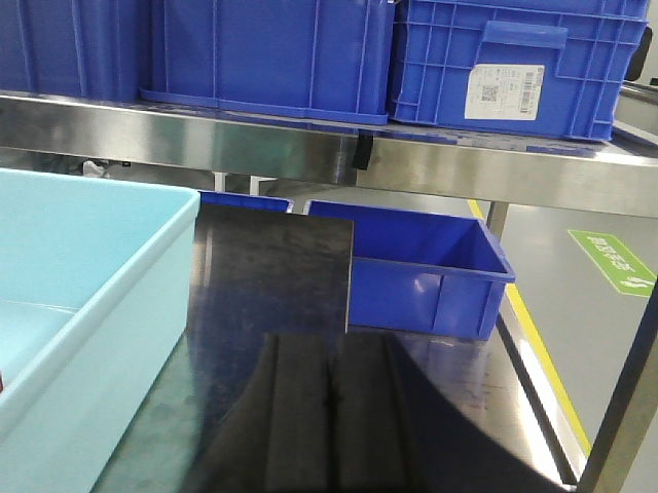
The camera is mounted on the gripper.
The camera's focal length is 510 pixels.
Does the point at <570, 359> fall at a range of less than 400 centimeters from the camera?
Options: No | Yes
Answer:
Yes
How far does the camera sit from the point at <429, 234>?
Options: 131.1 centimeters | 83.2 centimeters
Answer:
131.1 centimeters
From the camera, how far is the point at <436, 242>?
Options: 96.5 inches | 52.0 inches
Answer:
52.0 inches
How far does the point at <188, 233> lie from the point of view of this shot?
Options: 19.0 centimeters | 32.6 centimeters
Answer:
32.6 centimeters
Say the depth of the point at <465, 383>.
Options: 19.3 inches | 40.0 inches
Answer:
40.0 inches
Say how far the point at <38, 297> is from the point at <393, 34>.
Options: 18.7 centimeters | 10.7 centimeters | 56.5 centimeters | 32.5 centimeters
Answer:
56.5 centimeters
